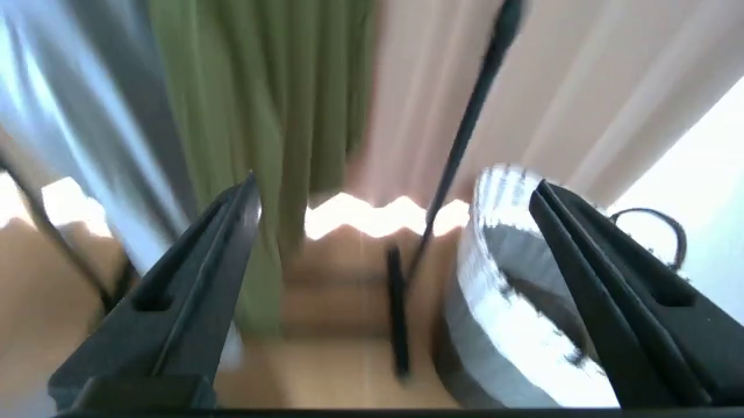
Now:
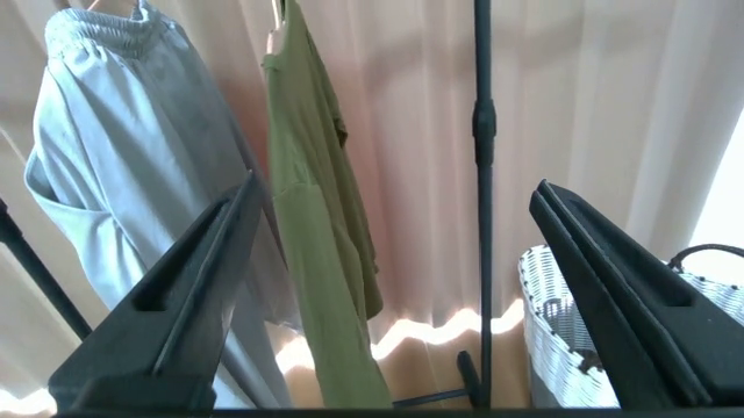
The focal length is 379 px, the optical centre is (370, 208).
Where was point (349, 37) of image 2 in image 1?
out of view
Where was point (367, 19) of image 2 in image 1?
out of view
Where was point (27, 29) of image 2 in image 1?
out of view
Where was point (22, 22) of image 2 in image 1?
out of view
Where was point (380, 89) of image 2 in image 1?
out of view
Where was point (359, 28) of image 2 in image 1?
out of view
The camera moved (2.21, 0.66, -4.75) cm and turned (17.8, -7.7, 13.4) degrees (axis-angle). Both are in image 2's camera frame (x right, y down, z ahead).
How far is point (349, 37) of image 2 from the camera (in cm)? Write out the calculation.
Same point in image 1: out of view, so can't triangulate
Depth ≈ 70.8 cm
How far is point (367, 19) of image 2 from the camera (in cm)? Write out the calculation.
Same point in image 1: out of view, so can't triangulate
Depth ≈ 69.2 cm
